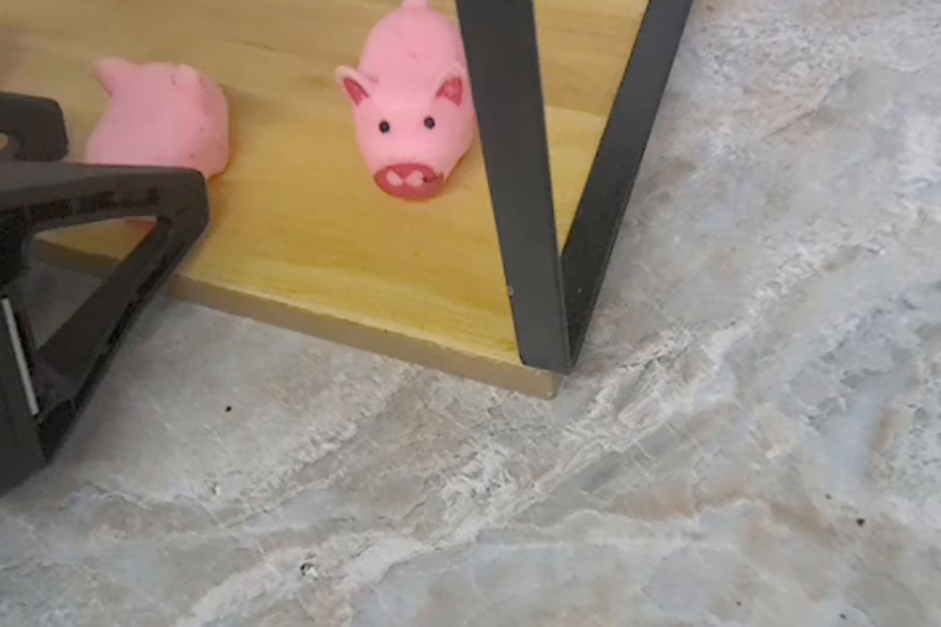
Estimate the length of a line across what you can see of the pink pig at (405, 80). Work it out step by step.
Physical size ≈ 4.5 cm
Opposite edges: (387, 15), (437, 193)
Size in pixels = sqrt((437 - 387)^2 + (193 - 15)^2) = 185 px
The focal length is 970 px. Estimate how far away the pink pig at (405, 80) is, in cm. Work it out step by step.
Depth = focal length * physical size / size in pixels = 970 * 4.5 / 185 = 23.6 cm
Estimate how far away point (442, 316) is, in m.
0.244
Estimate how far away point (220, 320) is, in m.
0.265
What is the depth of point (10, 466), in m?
0.214
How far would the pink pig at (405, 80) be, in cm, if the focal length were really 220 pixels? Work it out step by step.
Depth = focal length * physical size / size in pixels = 220 * 4.5 / 185 = 5.4 cm
